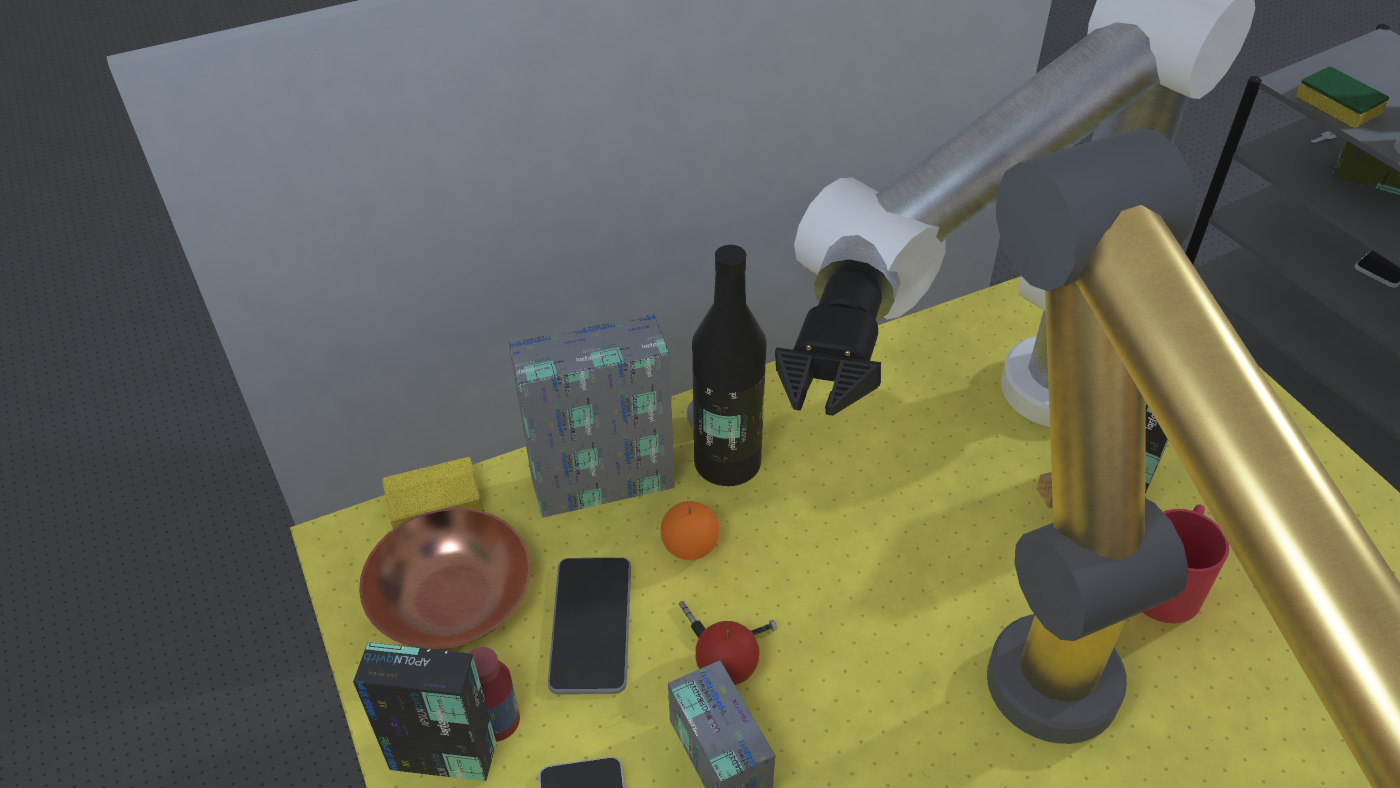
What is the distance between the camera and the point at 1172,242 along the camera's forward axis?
0.838 meters

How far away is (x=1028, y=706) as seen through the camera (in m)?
1.120

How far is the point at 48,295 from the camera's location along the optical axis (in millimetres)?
2550

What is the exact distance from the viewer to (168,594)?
2.029 meters

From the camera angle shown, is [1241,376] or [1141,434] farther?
[1141,434]

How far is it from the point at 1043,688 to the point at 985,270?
3.183 feet

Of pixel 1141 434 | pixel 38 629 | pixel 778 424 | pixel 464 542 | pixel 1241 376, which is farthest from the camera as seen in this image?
pixel 38 629

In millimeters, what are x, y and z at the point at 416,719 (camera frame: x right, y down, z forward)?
(-242, 278, 1038)

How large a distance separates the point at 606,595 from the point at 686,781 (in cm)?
21.4

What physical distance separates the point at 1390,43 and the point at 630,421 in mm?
1486

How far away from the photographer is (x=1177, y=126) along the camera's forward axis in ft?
3.782

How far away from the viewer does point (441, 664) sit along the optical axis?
39.91 inches

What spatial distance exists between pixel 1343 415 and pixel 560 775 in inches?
63.67

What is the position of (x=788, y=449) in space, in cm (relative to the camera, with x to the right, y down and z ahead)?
(10.1, 6.3, 138.4)

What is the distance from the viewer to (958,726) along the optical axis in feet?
3.756

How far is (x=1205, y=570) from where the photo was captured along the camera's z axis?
3.796ft
